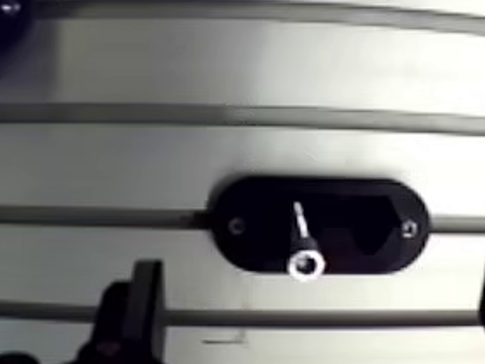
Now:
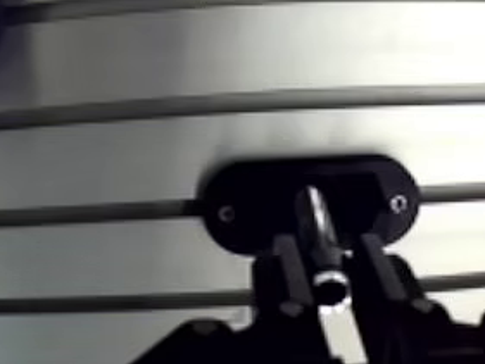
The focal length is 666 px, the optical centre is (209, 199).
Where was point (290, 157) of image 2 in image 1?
[304, 176]
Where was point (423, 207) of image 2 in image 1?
[433, 237]
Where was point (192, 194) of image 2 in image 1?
[203, 205]
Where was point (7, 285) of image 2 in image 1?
[2, 286]
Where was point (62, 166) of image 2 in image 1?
[75, 165]
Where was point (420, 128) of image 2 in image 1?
[433, 156]
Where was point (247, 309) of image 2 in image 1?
[248, 331]
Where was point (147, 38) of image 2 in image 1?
[174, 44]
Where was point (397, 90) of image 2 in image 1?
[413, 118]
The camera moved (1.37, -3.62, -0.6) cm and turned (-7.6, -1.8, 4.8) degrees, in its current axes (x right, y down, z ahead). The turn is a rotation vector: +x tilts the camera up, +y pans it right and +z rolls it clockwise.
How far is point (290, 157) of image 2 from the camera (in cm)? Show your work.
Same point in image 1: (304, 176)
Lens distortion: small
Without the rotation = (304, 176) rotated by (7.6, 1.8, -4.8) degrees = (321, 77)
Parallax in y = 77 - 157 = -80 px
Pixels from centre = 77 - 199 = -122 px
Depth = (focal length × move down - pixels from centre × move ahead) / parallax = (666 × (-3.62) - (-122) × (-0.6)) / (-80) = (-2410.92 - 73.2) / (-80) = -2484.12 / (-80) = 31.1 cm
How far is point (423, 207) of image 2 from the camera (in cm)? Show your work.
Same point in image 1: (433, 237)
Lens distortion: too large to triangulate
Estimated depth ≈ 31.9 cm
